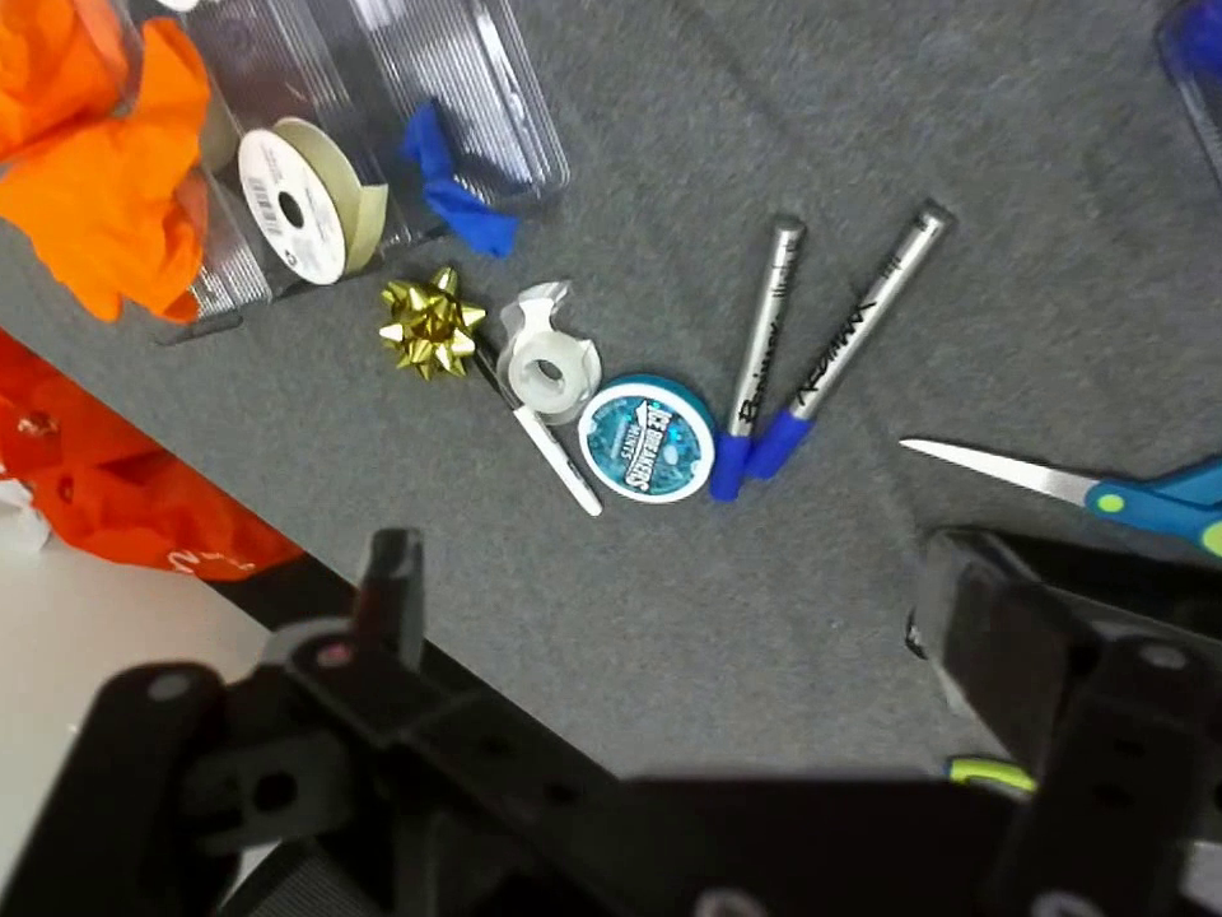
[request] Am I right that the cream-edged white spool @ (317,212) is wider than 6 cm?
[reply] yep
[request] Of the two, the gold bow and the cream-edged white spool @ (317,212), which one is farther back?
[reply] the gold bow
